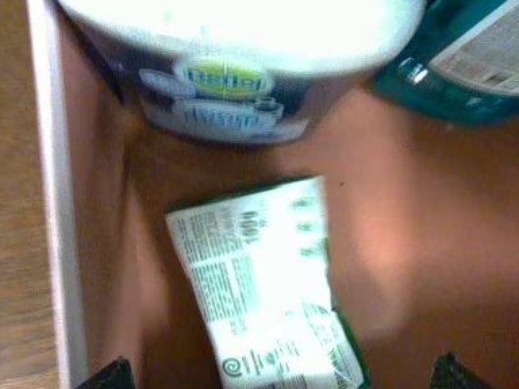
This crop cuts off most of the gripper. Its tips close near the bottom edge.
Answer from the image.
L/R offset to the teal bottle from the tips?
2.7 inches right
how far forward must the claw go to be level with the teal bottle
2.7 inches
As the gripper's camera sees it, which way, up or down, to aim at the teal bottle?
up
